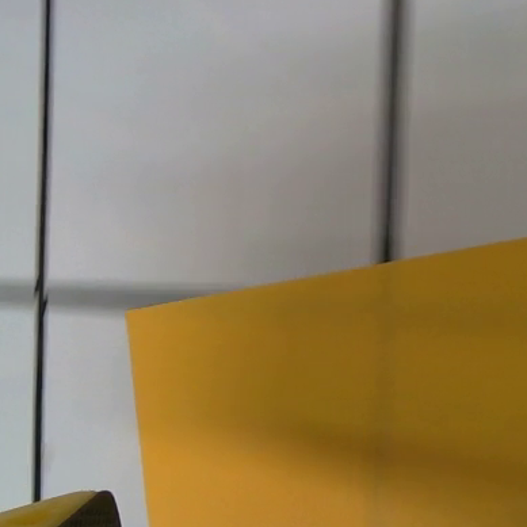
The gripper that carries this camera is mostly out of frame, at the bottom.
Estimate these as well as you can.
- Which way should you move, and how far in each direction, so you point directly at the sheet seen at (466, 422) (mm)? Reply in plain English.
- I'd say 23 mm right and 11 mm up.
- What advance is still needed to bring the fingertips level with the sheet seen at (466, 422) (mm)? Reply in plain English.
- Around 13 mm to go.
